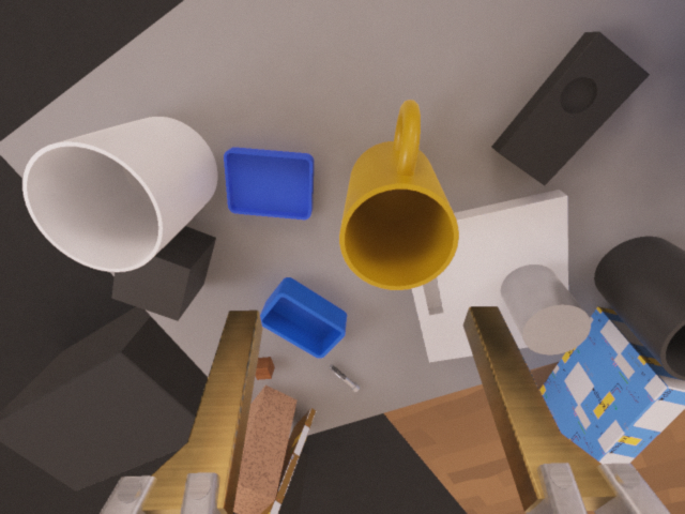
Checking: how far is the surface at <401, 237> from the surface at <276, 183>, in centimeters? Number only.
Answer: 11.4
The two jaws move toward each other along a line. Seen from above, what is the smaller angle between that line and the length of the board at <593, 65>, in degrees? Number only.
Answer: 58
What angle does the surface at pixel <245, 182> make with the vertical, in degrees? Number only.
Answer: 90
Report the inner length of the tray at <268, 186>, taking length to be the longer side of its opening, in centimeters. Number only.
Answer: 6.7
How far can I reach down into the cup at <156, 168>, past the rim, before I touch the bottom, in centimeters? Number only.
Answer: 9.5
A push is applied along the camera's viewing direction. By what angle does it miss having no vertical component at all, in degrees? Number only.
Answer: 61
